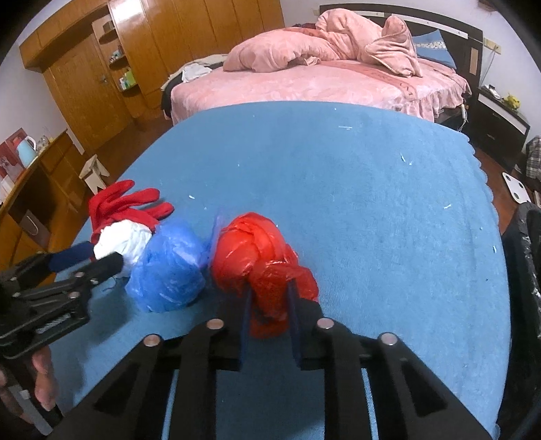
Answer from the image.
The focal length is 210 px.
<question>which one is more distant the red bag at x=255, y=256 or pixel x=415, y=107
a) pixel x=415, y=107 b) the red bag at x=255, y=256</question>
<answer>a) pixel x=415, y=107</answer>
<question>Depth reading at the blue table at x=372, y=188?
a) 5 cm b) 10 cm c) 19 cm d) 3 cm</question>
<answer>c) 19 cm</answer>
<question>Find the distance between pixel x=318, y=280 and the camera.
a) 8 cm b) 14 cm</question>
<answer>b) 14 cm</answer>
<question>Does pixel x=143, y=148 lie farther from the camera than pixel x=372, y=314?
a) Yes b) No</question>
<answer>a) Yes</answer>
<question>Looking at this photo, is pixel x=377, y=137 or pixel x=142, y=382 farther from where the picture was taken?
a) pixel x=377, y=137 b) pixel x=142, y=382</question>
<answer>a) pixel x=377, y=137</answer>
